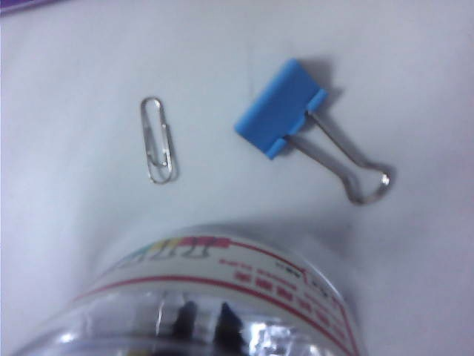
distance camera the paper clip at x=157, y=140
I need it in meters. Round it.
The depth is 0.11 m.
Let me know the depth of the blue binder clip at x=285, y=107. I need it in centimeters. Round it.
Maybe 10 cm.
